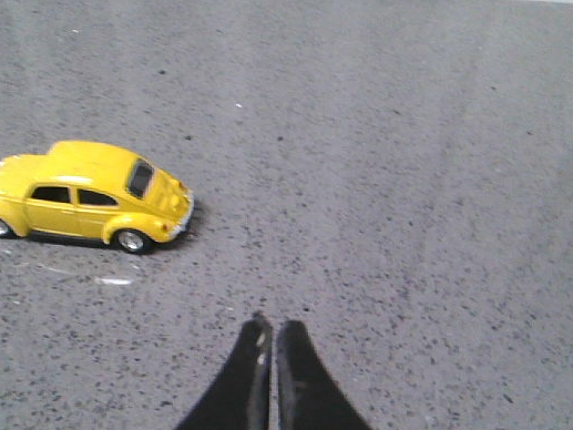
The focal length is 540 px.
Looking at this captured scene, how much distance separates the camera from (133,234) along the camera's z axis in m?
0.26

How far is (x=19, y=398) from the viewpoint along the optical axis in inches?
8.26

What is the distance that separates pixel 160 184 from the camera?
272 millimetres

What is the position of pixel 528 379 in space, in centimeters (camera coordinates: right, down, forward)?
(10.0, 6.8, 23.0)

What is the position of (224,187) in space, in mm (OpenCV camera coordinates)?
(-36, -16, 315)

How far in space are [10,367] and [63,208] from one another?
75mm

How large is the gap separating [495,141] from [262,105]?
0.16 metres

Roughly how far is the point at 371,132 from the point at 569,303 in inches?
6.34

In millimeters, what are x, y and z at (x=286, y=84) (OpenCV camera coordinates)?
(0, -99, 411)

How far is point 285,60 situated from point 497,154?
0.18m

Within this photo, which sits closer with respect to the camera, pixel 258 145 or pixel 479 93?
pixel 258 145

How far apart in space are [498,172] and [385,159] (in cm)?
6.9

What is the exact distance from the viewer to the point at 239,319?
244 mm

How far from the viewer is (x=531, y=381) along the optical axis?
0.23m

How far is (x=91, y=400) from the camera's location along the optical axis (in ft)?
0.69

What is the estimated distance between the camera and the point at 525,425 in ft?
0.70

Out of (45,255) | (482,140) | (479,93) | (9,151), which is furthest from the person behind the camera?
(479,93)

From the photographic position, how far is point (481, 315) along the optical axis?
254 millimetres

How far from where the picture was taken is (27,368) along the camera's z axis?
0.22 m

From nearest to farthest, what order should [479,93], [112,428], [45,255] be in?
[112,428] < [45,255] < [479,93]

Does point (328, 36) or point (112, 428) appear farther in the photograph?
point (328, 36)

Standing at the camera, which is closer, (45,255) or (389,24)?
(45,255)

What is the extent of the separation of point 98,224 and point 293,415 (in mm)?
206
